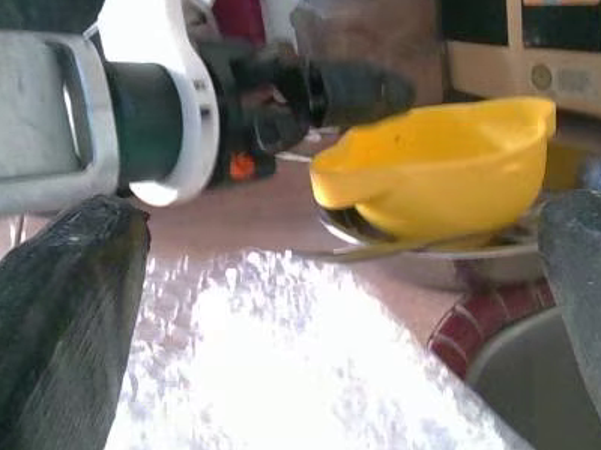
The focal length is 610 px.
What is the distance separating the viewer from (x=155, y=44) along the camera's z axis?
22.5cm

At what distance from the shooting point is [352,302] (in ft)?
0.651

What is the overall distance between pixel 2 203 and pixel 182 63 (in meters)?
0.078

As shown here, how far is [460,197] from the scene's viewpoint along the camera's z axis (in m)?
0.273

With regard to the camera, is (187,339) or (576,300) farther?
(187,339)

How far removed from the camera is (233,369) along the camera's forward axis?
18.3cm

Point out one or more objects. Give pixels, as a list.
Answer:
- yellow cup (440, 161)

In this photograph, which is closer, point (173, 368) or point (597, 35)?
point (173, 368)

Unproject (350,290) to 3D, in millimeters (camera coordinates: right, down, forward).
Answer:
(17, 22, 204)

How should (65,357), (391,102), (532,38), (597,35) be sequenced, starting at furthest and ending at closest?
(532,38), (597,35), (391,102), (65,357)

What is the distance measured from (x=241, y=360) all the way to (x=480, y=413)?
0.072 metres

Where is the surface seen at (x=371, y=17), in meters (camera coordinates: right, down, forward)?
(0.059, -0.173, 0.489)

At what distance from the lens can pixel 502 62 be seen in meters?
0.465

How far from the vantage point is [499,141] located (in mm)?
329

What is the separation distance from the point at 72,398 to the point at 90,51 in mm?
158

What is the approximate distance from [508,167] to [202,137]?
0.142 metres

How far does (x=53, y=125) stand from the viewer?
0.638 feet

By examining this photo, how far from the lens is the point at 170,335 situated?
0.200 meters
